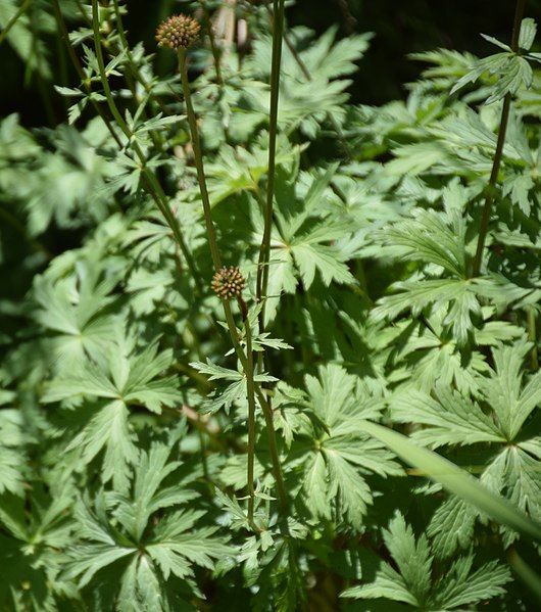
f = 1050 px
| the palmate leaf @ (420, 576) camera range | 18 in. |
